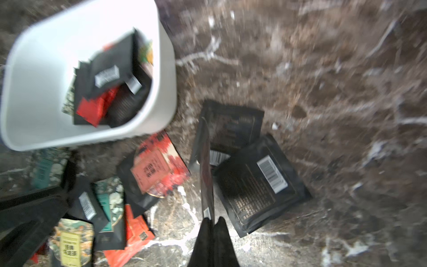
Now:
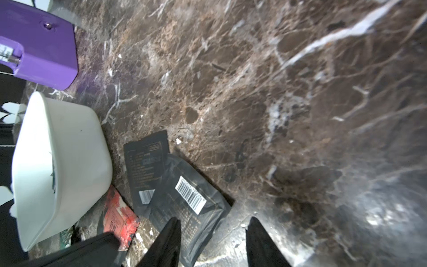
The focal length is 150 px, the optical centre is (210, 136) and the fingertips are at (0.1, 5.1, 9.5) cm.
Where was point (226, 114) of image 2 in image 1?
[334, 129]
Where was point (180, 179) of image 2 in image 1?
[266, 158]
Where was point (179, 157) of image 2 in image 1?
[273, 140]
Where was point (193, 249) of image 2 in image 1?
[255, 219]
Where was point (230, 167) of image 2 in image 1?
[321, 169]
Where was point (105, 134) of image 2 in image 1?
[175, 76]
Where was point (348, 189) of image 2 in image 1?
[407, 217]
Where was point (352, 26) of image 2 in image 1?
out of view
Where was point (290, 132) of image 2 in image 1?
[383, 166]
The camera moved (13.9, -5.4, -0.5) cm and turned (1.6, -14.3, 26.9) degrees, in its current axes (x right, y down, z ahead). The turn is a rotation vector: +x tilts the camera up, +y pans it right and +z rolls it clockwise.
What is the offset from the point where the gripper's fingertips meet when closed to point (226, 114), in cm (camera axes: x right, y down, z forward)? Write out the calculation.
Match in image 1: (334, 129)
Lens distortion: small
Corrected for the turn = (334, 129) rotated by (-1.6, 14.3, -26.9) degrees = (390, 51)
Shift in x = 390 - 226 = 164 px
Pixels from centre = 390 - 210 = 180 px
Depth = (focal length · move right - pixels from centre · move ahead) / shift = (150 · 13.9 - 180 · (-0.5)) / 164 = (2085 - (-90)) / 164 = 2175 / 164 = 13.3 cm
Right of the camera = (x - centre x) · depth / focal length = (226 - 210) · 13.3 / 150 = 1.4 cm
Down from the camera = (y - centre y) · depth / focal length = (114 - 136) · 13.3 / 150 = -2.0 cm
From the fingertips = (right, down, depth) - fingertips = (1.4, -2.0, 13.3) - (0.1, 5.1, 9.5) = (1.3, -7.1, 3.8) cm
Would closing now pinch that exact spot? no
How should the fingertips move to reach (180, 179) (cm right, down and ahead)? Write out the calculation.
Match in image 1: (266, 158)
Lens distortion: small
Corrected for the turn = (266, 158) rotated by (-1.6, 14.3, -26.9) degrees = (319, 124)
Shift in x = 319 - 180 = 139 px
Pixels from centre = 319 - 210 = 109 px
Depth = (focal length · move right - pixels from centre · move ahead) / shift = (150 · 13.9 - 109 · (-0.5)) / 139 = (2085 - (-54.5)) / 139 = 2139.5 / 139 = 15.4 cm
Right of the camera ≈ -3.1 cm
Down from the camera ≈ 4.1 cm
From the fingertips = (right, down, depth) - fingertips = (-3.1, 4.1, 15.4) - (0.1, 5.1, 9.5) = (-3.2, -1.0, 5.9) cm
Would closing now pinch that exact spot? no
